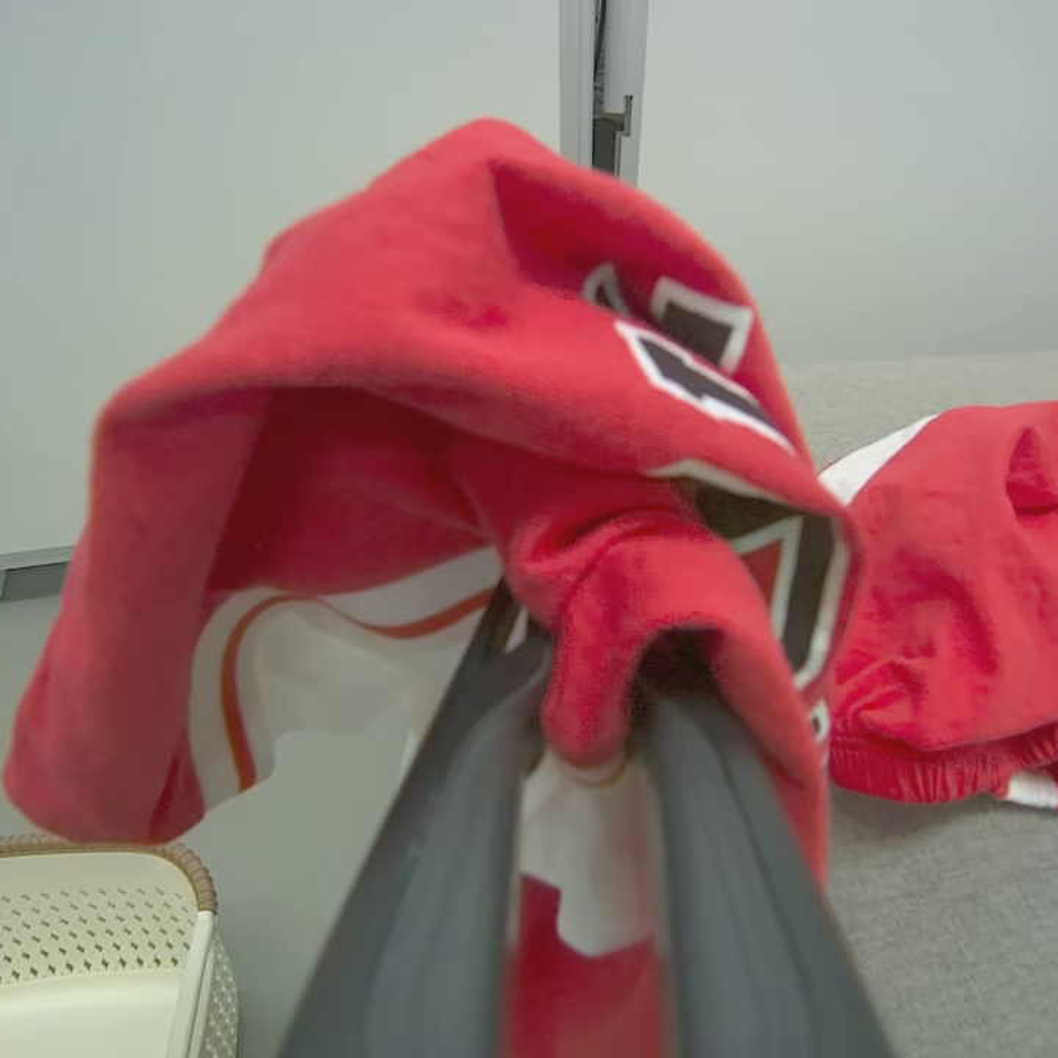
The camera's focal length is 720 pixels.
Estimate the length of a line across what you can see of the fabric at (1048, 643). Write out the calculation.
Physical span ≈ 15.1 cm
Edge pixels: (1042, 403), (1053, 807)
Apparent span = √((1053 − 1042)² + (807 − 403)²) = 404 px
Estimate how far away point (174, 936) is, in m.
0.482
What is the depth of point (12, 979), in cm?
48.3
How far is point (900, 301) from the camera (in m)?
0.847
